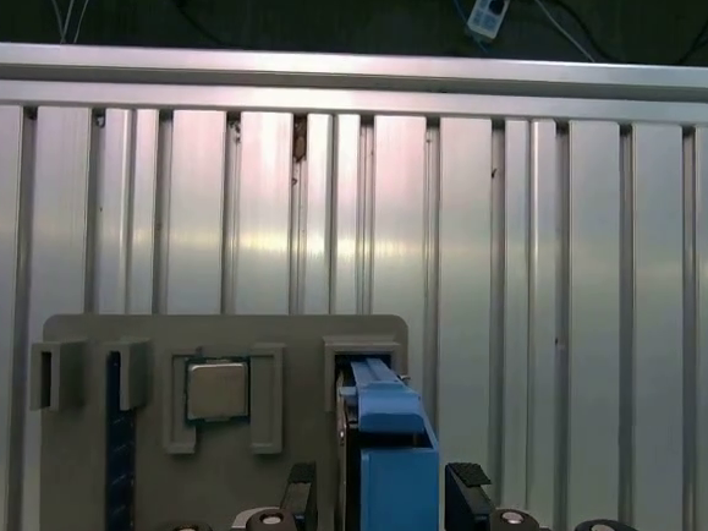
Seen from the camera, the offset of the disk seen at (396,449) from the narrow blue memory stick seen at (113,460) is 13.6cm right, 4.5cm up and 12.3cm back.
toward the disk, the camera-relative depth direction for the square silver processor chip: closer
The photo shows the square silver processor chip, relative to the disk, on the left.
